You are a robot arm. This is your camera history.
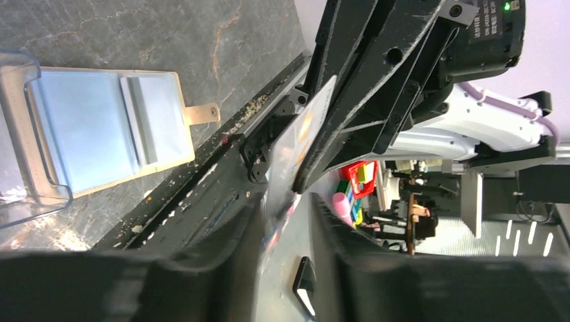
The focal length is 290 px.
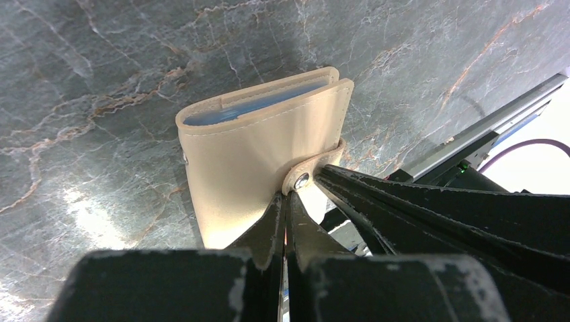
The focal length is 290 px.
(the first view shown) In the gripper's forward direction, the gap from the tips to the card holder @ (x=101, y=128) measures 105 millimeters.
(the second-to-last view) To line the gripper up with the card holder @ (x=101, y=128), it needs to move 163 millimeters to the left.
